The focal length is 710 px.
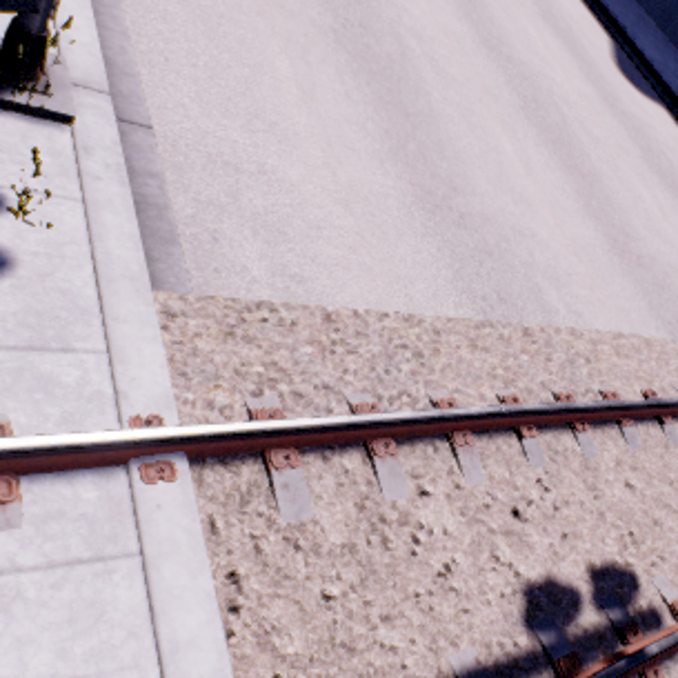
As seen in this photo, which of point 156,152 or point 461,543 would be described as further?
point 156,152

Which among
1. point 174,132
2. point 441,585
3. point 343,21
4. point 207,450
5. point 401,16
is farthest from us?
point 401,16

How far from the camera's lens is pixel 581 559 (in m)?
5.51

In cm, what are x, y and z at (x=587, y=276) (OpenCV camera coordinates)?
(334, -83, 903)

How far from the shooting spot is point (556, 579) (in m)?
5.24

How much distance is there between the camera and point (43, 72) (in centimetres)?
552

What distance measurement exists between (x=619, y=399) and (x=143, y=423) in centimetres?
496

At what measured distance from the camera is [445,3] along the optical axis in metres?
12.9

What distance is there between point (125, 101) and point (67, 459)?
3.58 meters

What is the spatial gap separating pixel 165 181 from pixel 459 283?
3037 mm

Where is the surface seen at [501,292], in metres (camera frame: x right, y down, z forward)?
(1.83, -0.52, 7.68)

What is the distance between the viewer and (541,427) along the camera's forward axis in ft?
20.6

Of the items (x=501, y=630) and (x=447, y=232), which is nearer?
(x=501, y=630)

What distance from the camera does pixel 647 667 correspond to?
16.5 feet

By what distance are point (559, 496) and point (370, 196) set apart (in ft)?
11.9

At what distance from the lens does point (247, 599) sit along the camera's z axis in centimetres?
403

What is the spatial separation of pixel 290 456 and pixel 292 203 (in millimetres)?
2954

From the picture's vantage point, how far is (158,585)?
3789mm

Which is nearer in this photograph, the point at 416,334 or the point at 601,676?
the point at 601,676

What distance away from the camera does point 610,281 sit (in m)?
9.30

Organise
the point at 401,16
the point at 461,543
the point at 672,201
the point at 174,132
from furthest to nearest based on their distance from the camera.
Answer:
the point at 672,201, the point at 401,16, the point at 174,132, the point at 461,543

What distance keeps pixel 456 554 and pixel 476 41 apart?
10377 mm

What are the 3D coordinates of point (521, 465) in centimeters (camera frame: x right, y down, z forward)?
(156, 107, 583)
